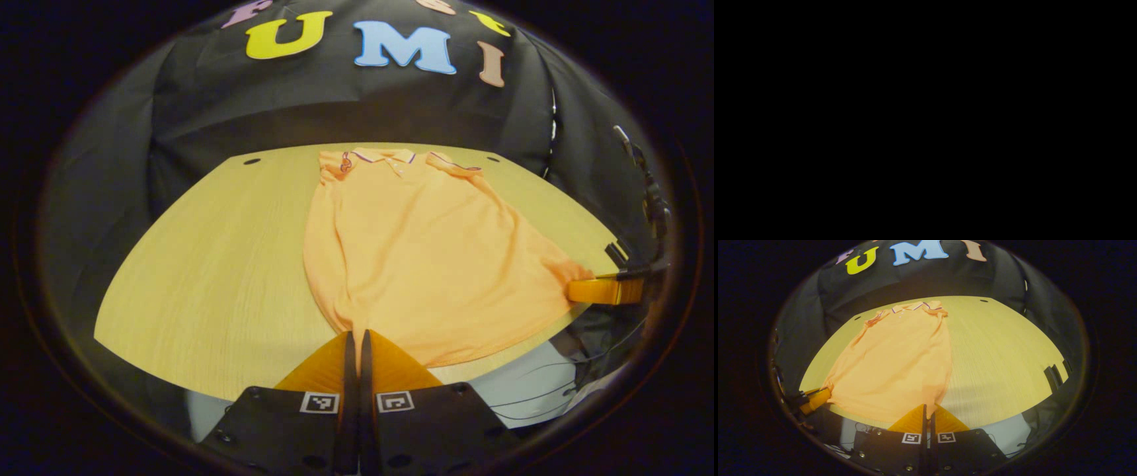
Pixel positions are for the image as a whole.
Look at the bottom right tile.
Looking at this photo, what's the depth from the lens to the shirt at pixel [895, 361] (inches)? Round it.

About 9in from the camera.

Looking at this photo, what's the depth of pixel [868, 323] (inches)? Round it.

About 14in from the camera.

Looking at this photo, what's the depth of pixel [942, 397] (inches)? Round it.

About 6in from the camera.

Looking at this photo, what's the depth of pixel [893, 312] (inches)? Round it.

About 18in from the camera.

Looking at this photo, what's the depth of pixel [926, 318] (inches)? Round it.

About 13in from the camera.

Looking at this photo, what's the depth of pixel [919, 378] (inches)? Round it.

About 7in from the camera.

